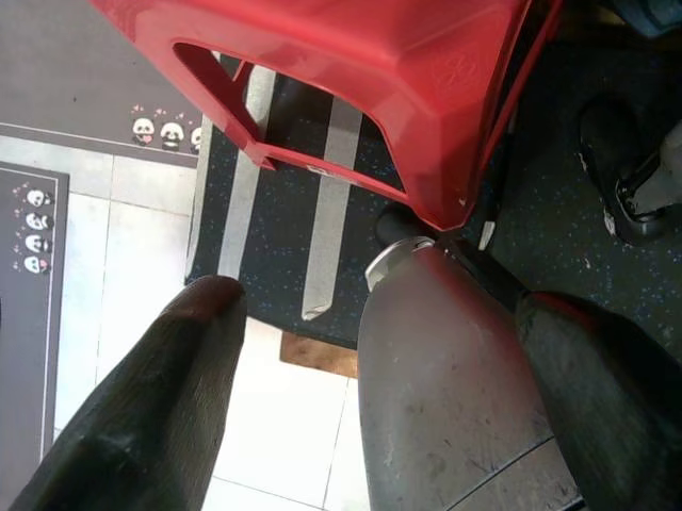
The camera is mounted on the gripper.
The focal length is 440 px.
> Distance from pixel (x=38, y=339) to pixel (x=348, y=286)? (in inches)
23.4 inches or so.
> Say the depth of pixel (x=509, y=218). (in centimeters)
Looks like 60.7 centimeters.
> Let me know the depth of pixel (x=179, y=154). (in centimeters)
Looks like 69.4 centimeters.
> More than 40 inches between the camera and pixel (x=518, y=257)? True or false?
false
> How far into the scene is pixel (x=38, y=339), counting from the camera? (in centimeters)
Somewhere near 78.9 centimeters.
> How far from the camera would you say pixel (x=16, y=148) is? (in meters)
It's about 0.734 meters away.
